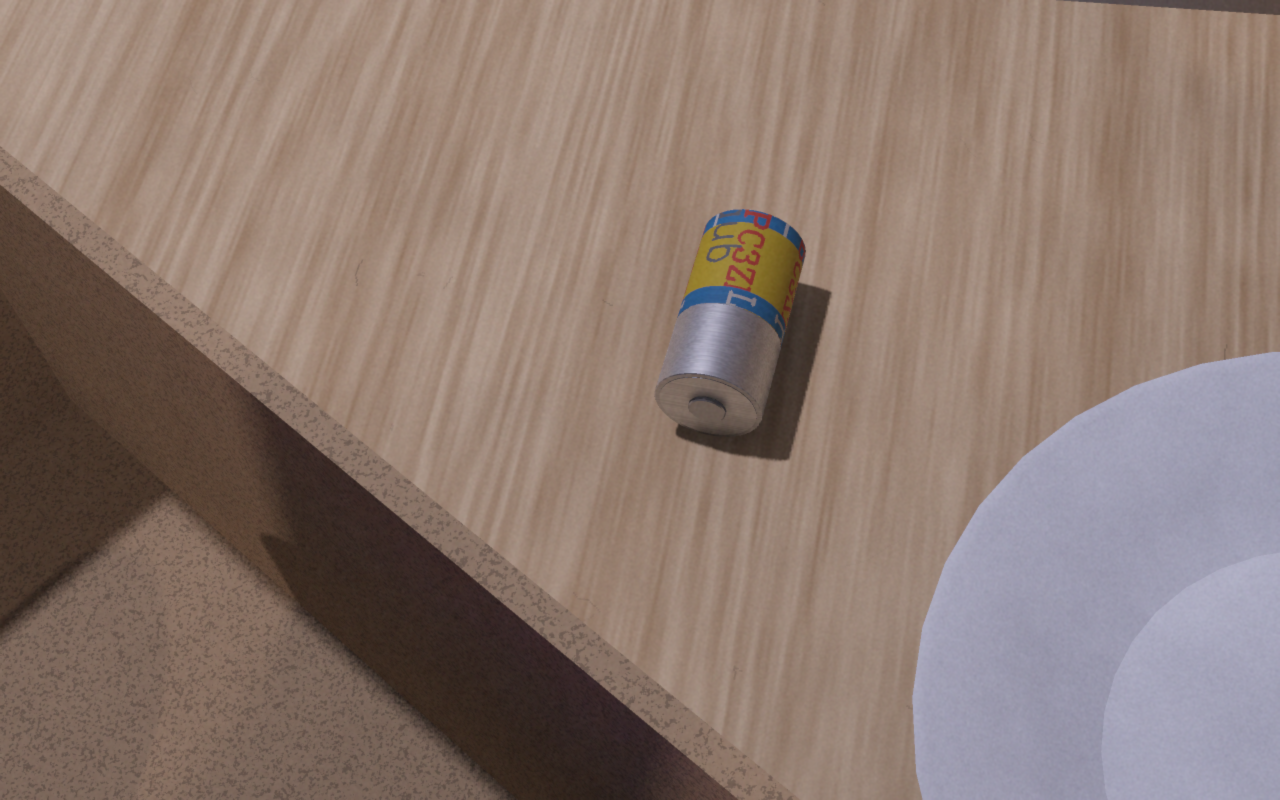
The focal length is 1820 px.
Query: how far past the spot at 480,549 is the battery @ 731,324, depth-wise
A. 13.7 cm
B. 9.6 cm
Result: A
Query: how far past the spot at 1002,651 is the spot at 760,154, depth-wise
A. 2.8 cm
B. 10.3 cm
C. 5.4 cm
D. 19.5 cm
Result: B
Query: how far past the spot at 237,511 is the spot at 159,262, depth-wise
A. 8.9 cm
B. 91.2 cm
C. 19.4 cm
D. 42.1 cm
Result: A
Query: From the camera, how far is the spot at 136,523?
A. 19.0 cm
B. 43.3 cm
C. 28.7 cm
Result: B
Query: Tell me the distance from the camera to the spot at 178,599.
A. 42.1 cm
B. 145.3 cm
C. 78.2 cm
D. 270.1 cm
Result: A
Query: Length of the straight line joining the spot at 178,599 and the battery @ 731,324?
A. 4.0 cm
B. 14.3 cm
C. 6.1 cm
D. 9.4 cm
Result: B
